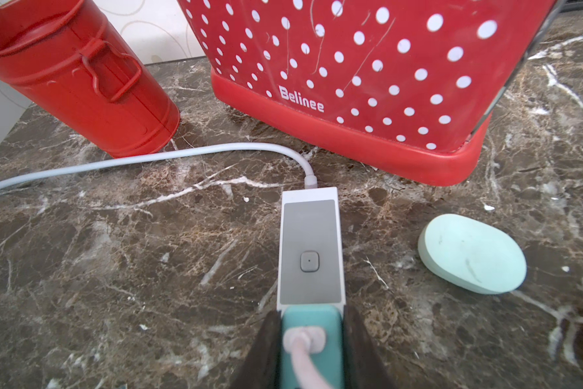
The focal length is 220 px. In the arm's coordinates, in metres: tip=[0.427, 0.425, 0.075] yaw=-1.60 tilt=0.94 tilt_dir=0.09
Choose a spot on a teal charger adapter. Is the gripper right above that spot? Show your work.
Teal charger adapter: at (310, 327)
Spot straight below the gripper: (313, 321)
Gap right in the image ≈ 0.002 m
Gap up in the image ≈ -0.001 m
Image right, in the arm's axes = (cos(yaw), sin(yaw)) = (cos(-1.60), sin(-1.60)) = (-0.029, -1.000)
Image up, in the arm's axes = (-sin(yaw), cos(yaw)) = (1.000, -0.029)
Move = gap right × image right + gap up × image up = 0.002 × (-0.029, -1.000) + (-0.001) × (1.000, -0.029) = (-0.001, -0.002) m
Goal = tip + move = (0.427, 0.425) + (-0.001, -0.002) = (0.426, 0.423) m
Length of the move = √((-0.001)² + (-0.002)²) = 0.002 m
Lined up (within 0.02 m)? 0.002 < 0.02, so yes
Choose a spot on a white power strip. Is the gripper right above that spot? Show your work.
White power strip: at (309, 238)
Spot straight below the gripper: (313, 321)
Gap right in the image ≈ -0.009 m
Gap up in the image ≈ 0.047 m
Image right, in the arm's axes = (cos(yaw), sin(yaw)) = (cos(-1.60), sin(-1.60)) = (-0.029, -1.000)
Image up, in the arm's axes = (-sin(yaw), cos(yaw)) = (1.000, -0.029)
Move = gap right × image right + gap up × image up = -0.009 × (-0.029, -1.000) + 0.047 × (1.000, -0.029) = (0.047, 0.008) m
Goal = tip + move = (0.427, 0.425) + (0.047, 0.008) = (0.474, 0.433) m
Length of the move = √(0.047² + 0.008²) = 0.048 m
Lined up (within 0.02 m)? 0.048 ≥ 0.02, so no
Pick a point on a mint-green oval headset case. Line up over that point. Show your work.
Mint-green oval headset case: at (471, 253)
Spot straight below the gripper: (313, 321)
Gap right in the image ≈ 0.094 m
Gap up in the image ≈ 0.036 m
Image right, in the arm's axes = (cos(yaw), sin(yaw)) = (cos(-1.60), sin(-1.60)) = (-0.029, -1.000)
Image up, in the arm's axes = (-sin(yaw), cos(yaw)) = (1.000, -0.029)
Move = gap right × image right + gap up × image up = 0.094 × (-0.029, -1.000) + 0.036 × (1.000, -0.029) = (0.033, -0.095) m
Goal = tip + move = (0.427, 0.425) + (0.033, -0.095) = (0.460, 0.330) m
Length of the move = √(0.033² + (-0.095)²) = 0.101 m
Lined up before moving (within 0.02 m)? 0.101 ≥ 0.02, so no
